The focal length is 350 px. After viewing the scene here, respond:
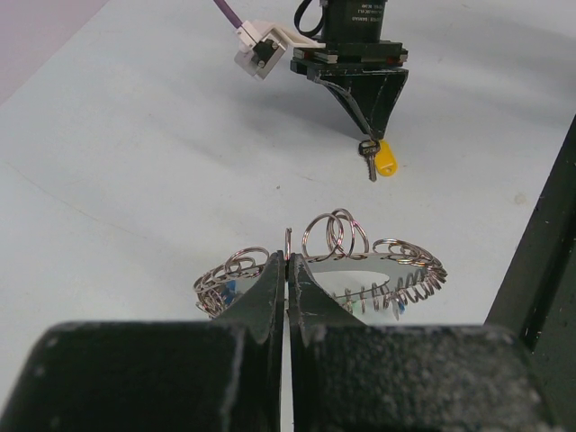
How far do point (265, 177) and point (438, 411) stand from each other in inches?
15.66

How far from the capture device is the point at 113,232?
41.5 cm

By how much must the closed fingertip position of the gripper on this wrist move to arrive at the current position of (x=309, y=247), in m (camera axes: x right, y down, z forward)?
(0.021, 0.013, 0.227)

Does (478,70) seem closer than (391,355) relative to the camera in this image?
No

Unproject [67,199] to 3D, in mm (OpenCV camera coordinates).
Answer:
(-283, -25, 443)

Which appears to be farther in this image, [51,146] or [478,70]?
[51,146]

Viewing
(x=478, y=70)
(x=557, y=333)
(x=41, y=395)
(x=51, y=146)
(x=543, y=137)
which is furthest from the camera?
(x=51, y=146)

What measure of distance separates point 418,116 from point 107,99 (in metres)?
0.430

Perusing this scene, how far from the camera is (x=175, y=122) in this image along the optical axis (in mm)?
471

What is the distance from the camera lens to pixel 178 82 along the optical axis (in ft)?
1.640

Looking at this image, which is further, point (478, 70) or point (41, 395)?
point (478, 70)

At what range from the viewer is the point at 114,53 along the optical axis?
0.540 meters

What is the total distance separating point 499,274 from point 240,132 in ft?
1.093

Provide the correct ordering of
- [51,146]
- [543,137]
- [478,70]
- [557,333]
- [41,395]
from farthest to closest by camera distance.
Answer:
[51,146] → [478,70] → [543,137] → [557,333] → [41,395]

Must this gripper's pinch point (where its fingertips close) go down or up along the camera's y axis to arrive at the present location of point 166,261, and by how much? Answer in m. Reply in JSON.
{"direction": "down", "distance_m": 0.030}

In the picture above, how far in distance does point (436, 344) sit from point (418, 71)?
0.487 meters

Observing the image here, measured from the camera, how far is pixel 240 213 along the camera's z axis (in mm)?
404

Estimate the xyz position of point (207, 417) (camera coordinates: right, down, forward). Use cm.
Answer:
(-0.7, 1.7, 3.0)

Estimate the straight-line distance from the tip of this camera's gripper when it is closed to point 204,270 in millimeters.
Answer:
253

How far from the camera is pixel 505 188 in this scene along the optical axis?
1.231ft

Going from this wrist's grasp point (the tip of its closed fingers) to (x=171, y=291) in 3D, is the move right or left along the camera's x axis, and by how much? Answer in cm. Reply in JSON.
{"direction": "left", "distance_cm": 12.7}

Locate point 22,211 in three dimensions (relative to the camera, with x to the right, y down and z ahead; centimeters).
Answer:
(-34.1, -0.9, 44.3)

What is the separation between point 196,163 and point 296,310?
1.262 ft

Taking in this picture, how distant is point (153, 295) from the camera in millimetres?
378

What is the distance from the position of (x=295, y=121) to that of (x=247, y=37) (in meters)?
0.153

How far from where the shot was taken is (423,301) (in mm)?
340

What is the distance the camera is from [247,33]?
0.304 meters
